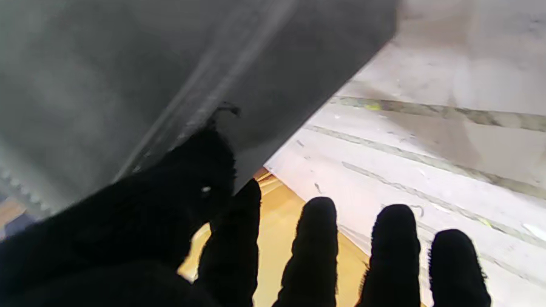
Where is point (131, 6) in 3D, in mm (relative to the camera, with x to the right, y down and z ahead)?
(-47, -49, 115)

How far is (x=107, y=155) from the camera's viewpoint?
114 mm

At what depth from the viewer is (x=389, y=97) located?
208 mm

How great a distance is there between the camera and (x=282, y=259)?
508mm

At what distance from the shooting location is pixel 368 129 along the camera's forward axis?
0.251m

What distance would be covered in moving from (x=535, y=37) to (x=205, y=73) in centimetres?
11.8

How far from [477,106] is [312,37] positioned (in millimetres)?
94

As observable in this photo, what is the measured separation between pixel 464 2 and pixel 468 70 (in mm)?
31

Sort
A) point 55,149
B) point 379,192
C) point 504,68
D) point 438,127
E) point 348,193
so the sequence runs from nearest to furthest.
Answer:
point 55,149, point 504,68, point 438,127, point 379,192, point 348,193

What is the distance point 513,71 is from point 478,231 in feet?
0.442

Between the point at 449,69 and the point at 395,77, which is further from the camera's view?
the point at 395,77

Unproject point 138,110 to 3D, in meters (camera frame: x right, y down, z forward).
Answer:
(-0.046, -0.015, 0.115)

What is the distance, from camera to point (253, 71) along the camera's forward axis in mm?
119

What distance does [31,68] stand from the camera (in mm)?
110

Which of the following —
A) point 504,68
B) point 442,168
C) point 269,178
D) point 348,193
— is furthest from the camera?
point 269,178

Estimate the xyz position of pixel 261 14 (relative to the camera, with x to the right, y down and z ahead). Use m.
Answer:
(-0.004, -0.048, 0.118)

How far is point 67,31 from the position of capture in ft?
0.369

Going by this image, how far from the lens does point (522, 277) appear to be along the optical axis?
0.727 feet

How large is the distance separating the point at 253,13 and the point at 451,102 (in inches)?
4.47

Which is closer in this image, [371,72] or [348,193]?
[371,72]

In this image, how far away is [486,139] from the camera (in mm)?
168

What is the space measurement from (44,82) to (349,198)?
0.331 m

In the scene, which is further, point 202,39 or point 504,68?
point 504,68
